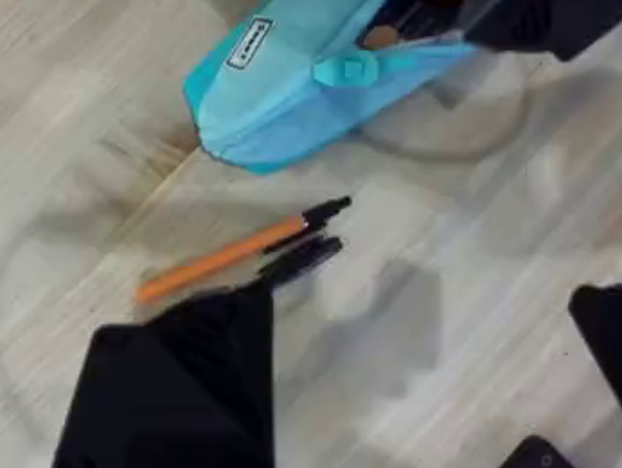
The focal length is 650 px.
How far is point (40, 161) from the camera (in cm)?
39.6
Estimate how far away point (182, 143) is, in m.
0.408
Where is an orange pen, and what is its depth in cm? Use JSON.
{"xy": [286, 233], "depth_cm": 40.8}
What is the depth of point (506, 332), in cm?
43.5
